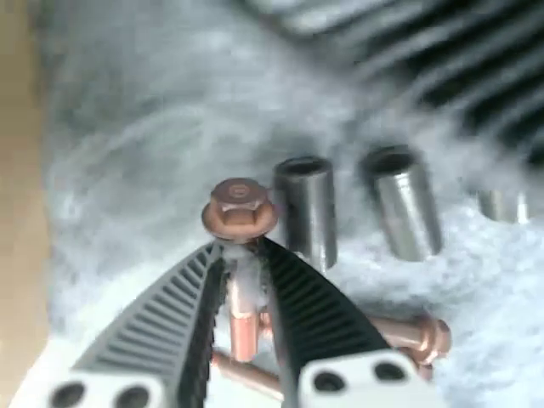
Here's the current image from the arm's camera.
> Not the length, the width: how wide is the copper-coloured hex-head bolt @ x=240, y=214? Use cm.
roughly 2 cm
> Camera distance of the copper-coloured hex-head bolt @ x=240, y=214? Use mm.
About 106 mm.
